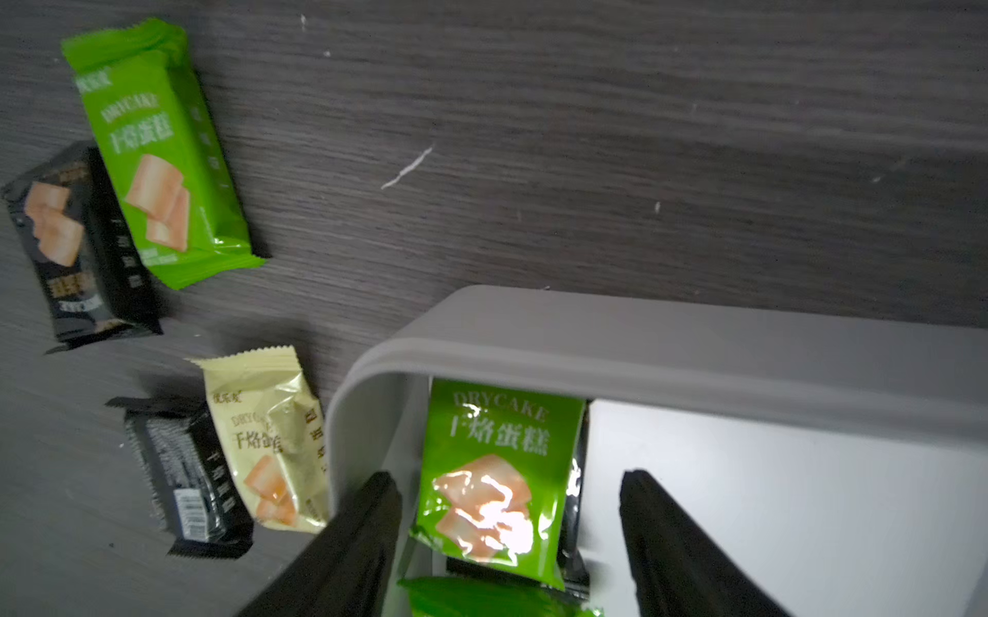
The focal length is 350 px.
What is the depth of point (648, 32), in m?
0.09
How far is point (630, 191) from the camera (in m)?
0.10
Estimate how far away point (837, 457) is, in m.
0.11
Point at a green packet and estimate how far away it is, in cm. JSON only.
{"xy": [135, 78], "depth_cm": 11.5}
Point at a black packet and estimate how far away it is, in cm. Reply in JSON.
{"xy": [200, 510], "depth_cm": 16.1}
